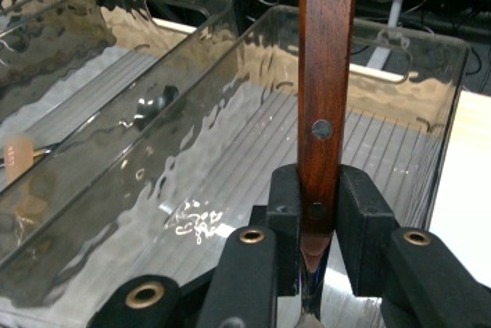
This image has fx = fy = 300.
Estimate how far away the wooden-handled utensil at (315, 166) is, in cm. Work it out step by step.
Actual size ≈ 1.2 cm
Opposite edges: (298, 166), (339, 167)
Apparent size = sqrt((339 - 298)^2 + (167 - 166)^2) = 41 px
Depth = focal length * actual size / apparent size = 300 * 1.2 / 41 = 8.8 cm
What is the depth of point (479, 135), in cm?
26.7
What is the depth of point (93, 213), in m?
0.153
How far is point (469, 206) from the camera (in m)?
0.214
